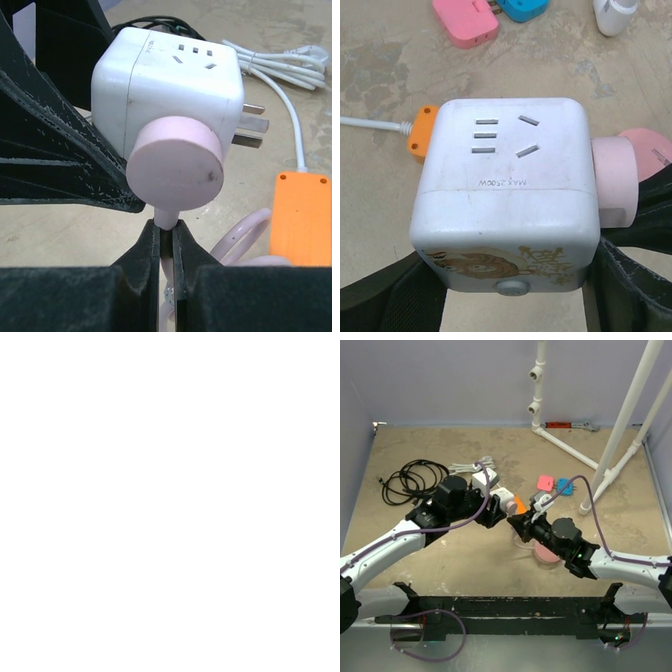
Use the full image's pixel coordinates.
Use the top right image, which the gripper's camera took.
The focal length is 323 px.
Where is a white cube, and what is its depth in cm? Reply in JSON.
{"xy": [503, 187], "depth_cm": 9.5}
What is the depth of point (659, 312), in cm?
6.8
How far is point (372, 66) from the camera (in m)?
0.324
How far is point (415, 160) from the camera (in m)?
0.310
